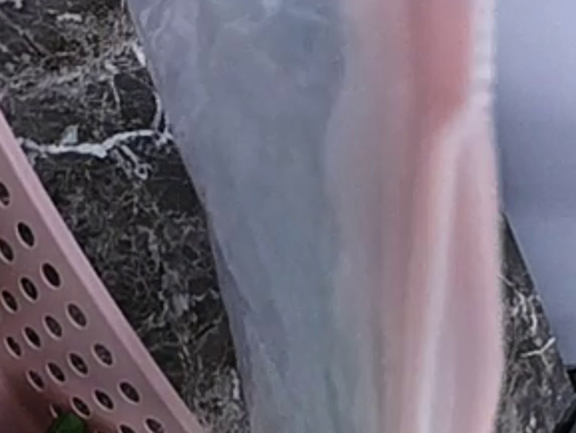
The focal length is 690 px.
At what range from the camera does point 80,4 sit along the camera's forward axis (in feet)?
1.123

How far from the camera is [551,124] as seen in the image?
69.3 cm

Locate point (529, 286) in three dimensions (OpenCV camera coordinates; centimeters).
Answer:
(23.8, 7.0, 64.6)

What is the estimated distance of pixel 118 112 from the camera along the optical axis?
1.117ft

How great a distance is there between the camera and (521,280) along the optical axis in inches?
25.00

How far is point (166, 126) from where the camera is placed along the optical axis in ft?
1.189

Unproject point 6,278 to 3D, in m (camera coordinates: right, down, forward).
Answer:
(-0.096, 0.021, 0.218)

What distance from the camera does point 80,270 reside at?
0.201 metres

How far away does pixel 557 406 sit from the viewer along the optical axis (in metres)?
0.603

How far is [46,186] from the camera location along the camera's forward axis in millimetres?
296

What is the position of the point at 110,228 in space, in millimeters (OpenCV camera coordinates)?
(-84, 6, 315)

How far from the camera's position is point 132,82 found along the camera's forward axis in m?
0.354
